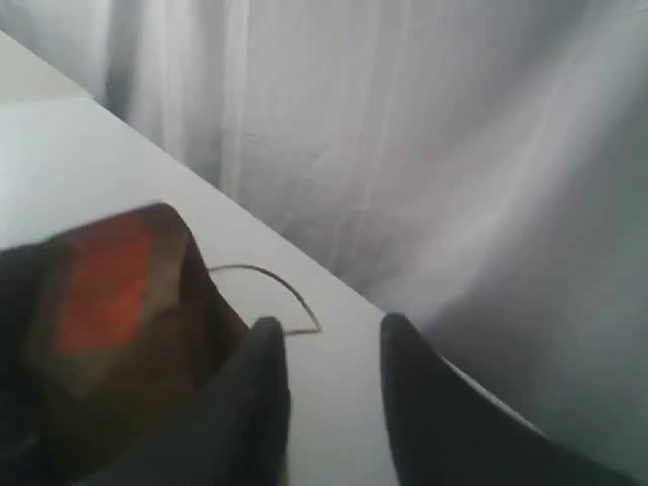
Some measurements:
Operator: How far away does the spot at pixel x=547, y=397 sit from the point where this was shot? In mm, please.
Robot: 667
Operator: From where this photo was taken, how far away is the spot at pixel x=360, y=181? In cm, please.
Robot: 79.8
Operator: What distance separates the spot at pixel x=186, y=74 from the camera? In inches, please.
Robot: 41.6
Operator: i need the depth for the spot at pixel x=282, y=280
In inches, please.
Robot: 29.0
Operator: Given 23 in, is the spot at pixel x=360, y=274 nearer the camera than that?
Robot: No
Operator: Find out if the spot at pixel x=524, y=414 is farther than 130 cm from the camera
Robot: No
